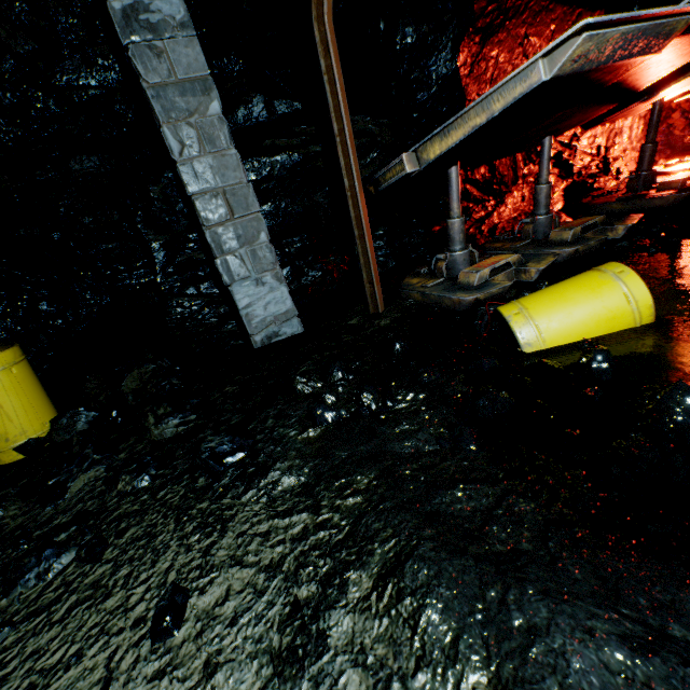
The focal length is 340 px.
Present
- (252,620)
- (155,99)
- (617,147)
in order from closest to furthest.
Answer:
(252,620)
(155,99)
(617,147)

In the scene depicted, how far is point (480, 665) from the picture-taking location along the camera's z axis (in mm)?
1158

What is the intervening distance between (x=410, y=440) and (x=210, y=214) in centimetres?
383

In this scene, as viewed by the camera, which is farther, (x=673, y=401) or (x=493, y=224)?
(x=493, y=224)

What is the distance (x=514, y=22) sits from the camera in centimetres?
523

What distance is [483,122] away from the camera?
10.1ft

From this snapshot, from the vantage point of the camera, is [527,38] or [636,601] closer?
[636,601]

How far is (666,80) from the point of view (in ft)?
17.2

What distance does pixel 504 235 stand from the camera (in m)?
6.37

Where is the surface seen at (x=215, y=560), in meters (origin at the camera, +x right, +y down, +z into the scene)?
(-0.72, 1.20, 1.92)

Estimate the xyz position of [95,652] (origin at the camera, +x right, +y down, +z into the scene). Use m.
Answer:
(-1.14, 1.41, 1.58)

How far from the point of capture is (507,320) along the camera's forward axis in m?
3.49

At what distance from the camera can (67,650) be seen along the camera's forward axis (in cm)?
162

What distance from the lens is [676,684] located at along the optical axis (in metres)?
1.01

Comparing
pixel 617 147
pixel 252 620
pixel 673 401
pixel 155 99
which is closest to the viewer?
pixel 252 620

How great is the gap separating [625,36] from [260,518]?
428 centimetres

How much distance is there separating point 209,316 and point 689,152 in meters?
13.8

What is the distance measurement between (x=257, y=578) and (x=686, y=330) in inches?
151

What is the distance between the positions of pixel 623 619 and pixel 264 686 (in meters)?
1.34

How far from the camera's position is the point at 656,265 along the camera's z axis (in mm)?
4332

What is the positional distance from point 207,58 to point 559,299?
6087mm

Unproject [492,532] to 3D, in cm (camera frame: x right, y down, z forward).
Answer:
(73, 92, 170)

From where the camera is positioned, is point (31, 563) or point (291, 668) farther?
point (31, 563)
